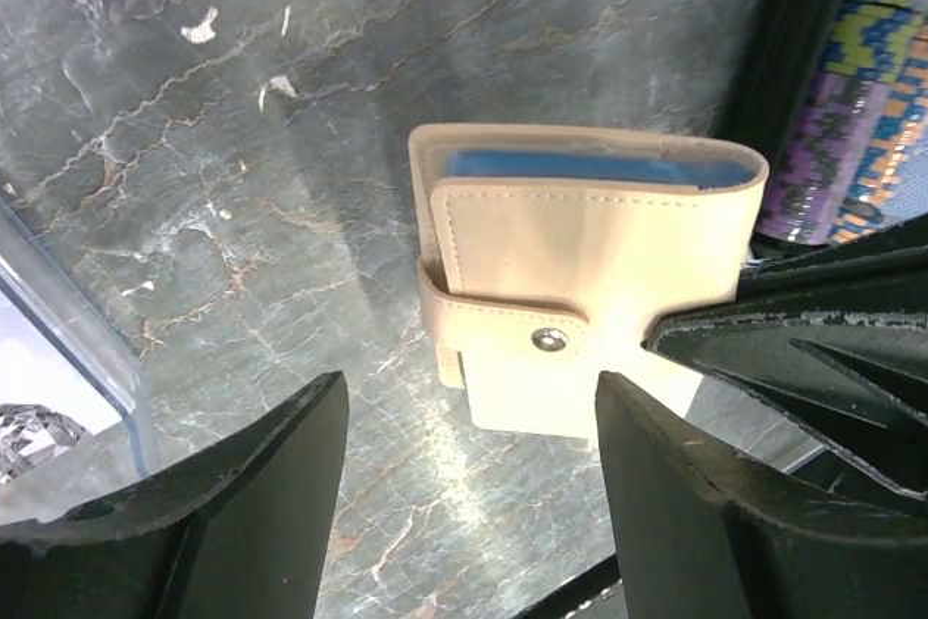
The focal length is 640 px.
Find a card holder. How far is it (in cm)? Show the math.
Location: (562, 258)
Edges: (419, 272), (734, 291)
Span in pixels = sqrt((734 - 419)^2 + (291 - 272)^2) = 316 px
Physical span ≈ 8.3 cm
Depth = focal length * physical span / span in pixels = 640 * 8.3 / 316 = 16.8 cm
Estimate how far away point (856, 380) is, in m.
0.157
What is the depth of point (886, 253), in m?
0.149
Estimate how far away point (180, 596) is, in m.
0.064
